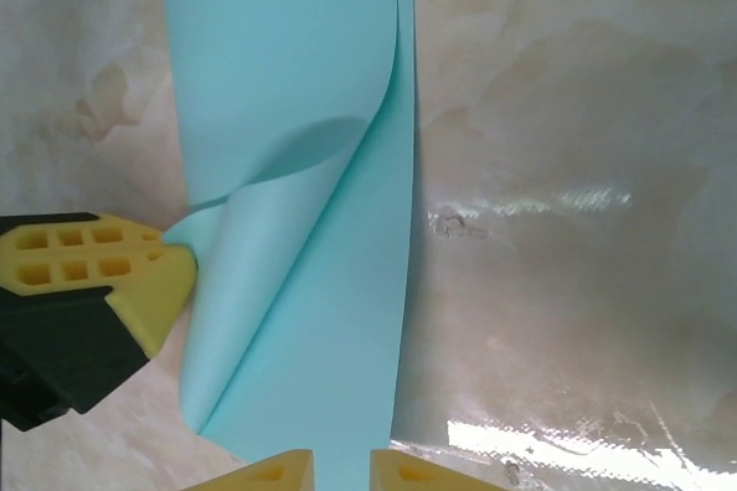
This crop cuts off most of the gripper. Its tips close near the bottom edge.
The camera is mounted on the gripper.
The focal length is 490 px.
measured fingertip distance to the paper at (x=317, y=296): 3.0 inches
